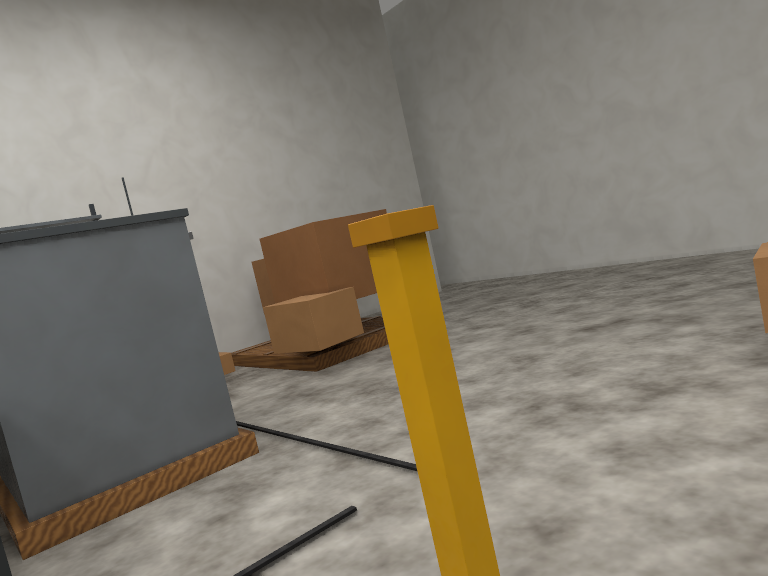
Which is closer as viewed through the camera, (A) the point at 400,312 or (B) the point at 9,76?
(A) the point at 400,312

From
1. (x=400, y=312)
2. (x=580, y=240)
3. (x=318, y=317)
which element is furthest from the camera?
(x=580, y=240)

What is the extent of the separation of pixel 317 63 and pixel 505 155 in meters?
2.93

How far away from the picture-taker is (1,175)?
5.33 m

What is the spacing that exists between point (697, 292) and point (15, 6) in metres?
6.75

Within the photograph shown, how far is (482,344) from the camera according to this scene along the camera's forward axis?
4.50m

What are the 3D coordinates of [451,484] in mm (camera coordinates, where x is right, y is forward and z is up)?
(138, 1167, -402)

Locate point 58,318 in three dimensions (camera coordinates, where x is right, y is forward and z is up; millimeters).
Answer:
(-1476, 2588, -138)

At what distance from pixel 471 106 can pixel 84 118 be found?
17.133 feet

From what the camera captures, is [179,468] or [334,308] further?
[334,308]

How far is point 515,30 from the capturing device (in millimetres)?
7700

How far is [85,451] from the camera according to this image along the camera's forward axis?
2.62 m

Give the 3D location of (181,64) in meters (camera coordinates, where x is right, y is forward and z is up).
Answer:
(-2.309, 6.510, 2.548)

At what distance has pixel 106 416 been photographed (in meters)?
2.68

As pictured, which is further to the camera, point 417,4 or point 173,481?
point 417,4

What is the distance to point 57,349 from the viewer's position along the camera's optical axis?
2.58 metres

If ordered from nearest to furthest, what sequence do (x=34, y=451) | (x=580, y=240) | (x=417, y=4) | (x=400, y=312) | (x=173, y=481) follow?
(x=400, y=312)
(x=34, y=451)
(x=173, y=481)
(x=580, y=240)
(x=417, y=4)

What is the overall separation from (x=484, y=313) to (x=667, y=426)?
365.6 centimetres

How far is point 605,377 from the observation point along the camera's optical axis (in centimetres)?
304.3

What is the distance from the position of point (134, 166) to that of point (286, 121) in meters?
2.06

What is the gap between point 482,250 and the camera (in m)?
8.98

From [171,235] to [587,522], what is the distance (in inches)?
91.06

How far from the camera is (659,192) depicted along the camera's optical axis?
6.76 meters
